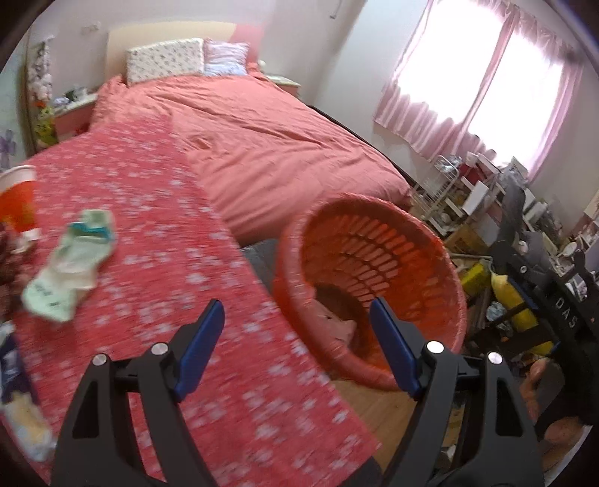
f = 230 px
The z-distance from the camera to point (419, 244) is thirty-four centimetres.
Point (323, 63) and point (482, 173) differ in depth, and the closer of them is point (482, 173).
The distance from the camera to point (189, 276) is eighteen centimetres.
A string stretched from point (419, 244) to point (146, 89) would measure one hundred seventy-seven centimetres.
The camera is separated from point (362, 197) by thirty-four centimetres.
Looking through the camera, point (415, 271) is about thirty-five centimetres away.
